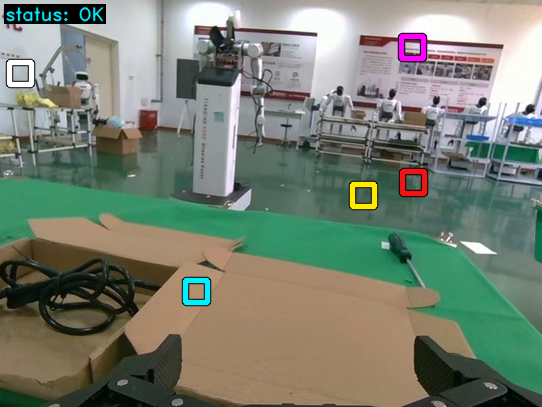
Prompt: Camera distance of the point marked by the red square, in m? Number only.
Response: 5.03

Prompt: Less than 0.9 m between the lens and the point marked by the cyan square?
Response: Yes.

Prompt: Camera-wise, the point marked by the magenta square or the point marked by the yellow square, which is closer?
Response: point marked by the yellow square

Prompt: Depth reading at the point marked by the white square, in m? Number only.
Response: 4.80

